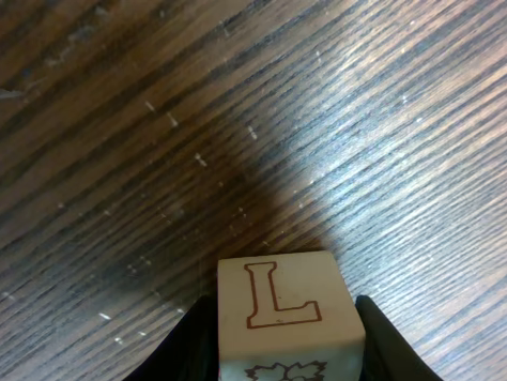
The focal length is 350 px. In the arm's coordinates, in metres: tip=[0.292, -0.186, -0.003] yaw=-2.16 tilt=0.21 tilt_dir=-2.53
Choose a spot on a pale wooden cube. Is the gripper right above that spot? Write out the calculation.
Pale wooden cube: pixel (291, 328)
Going straight down, the gripper lands at: (268, 294)
Gap right in the picture ~ 0.002 m
Gap up in the picture ~ 0.013 m (measured in the arm's xy plane; from this camera angle, the point appears below the landing spot)
Picture right, in the arm's axes = (cos(yaw), sin(yaw)) = (cos(-2.16), sin(-2.16)) = (-0.556, -0.831)
Picture up, in the arm's axes = (-sin(yaw), cos(yaw)) = (0.831, -0.556)
Move = gap right * picture right + gap up * picture up = 0.002 * (-0.556, -0.831) + 0.013 * (0.831, -0.556) = (0.010, -0.009) m
Target = tip + move = (0.292, -0.186) + (0.010, -0.009) = (0.302, -0.195) m
Length of the move = sqrt(0.010**2 + (-0.009)**2) = 0.013 m
Lined up (within 0.02 m)? 0.013 < 0.02, so yes
